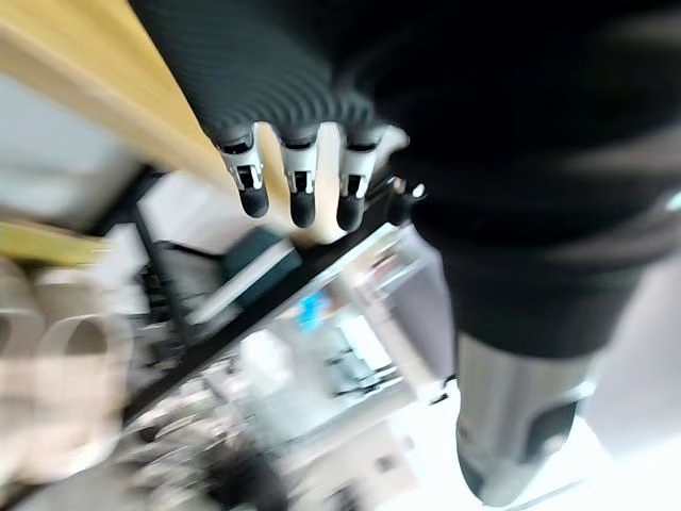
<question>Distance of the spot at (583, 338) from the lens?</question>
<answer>6.4 centimeters.</answer>
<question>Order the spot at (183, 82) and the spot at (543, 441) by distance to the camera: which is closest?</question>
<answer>The spot at (183, 82).</answer>
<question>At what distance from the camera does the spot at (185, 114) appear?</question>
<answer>18.6 centimeters.</answer>
